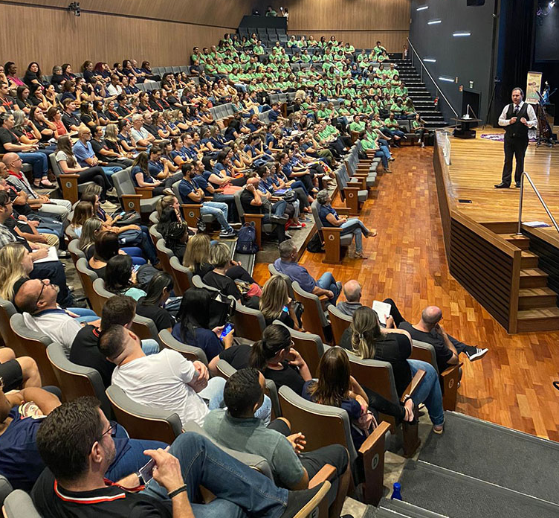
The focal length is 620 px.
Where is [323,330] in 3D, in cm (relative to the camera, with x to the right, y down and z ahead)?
(27, 43, 371)

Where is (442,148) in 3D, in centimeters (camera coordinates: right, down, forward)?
(240, -162, 911)

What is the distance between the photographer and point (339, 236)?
588 cm

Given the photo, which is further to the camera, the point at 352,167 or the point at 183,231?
the point at 352,167

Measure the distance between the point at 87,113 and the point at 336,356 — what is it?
590cm

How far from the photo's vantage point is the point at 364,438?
2.27 m

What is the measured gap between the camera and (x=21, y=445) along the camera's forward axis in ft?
5.38

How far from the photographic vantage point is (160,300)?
9.87 ft

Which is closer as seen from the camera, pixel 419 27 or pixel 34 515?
pixel 34 515

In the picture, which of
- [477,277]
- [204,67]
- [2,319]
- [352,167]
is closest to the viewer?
[2,319]

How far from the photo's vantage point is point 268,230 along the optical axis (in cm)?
589

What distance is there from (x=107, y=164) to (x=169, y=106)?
3.97 m

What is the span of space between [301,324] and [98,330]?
140cm

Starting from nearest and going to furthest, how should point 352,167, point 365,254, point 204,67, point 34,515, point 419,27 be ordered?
1. point 34,515
2. point 365,254
3. point 352,167
4. point 204,67
5. point 419,27

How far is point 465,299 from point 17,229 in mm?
3424

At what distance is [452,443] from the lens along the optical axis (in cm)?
287

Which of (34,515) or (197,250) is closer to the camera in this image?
(34,515)

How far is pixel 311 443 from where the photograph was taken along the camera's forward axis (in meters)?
2.17

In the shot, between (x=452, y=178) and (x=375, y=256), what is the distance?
1.92 metres

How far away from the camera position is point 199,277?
339 cm

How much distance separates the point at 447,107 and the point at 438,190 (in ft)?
22.4

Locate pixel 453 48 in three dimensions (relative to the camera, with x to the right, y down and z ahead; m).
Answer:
(3.96, -4.79, 14.12)

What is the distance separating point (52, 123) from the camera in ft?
21.0
